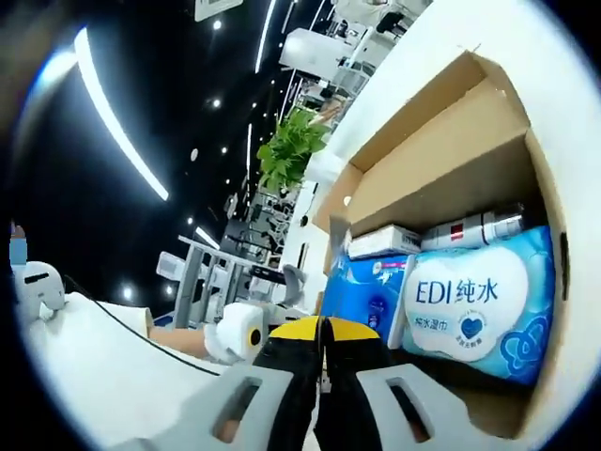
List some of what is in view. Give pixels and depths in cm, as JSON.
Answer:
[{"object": "darker blue packet", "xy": [368, 292], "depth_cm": 21.4}, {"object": "small white carton", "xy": [384, 241], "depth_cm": 21.0}]

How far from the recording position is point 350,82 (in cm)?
248.7

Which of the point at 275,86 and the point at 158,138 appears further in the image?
the point at 275,86

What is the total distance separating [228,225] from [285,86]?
4901 mm

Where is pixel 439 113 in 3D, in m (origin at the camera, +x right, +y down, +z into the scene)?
(0.160, -0.152, 0.189)

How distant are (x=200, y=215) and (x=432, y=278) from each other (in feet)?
13.380

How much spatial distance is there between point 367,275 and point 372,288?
0.024 meters

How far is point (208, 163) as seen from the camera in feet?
10.683

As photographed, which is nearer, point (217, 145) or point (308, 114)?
point (308, 114)

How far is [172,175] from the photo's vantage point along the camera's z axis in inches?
91.78

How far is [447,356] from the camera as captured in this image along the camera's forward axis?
9.1 centimetres

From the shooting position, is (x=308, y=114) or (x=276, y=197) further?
(x=276, y=197)

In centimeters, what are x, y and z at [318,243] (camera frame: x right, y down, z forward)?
(0.9, 5.1, 71.4)

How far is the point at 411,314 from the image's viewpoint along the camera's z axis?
0.139 metres

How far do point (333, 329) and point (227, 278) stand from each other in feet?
7.387

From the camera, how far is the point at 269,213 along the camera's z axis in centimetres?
523.1

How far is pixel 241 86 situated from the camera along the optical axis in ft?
10.548

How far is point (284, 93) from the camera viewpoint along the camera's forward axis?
16.526 feet
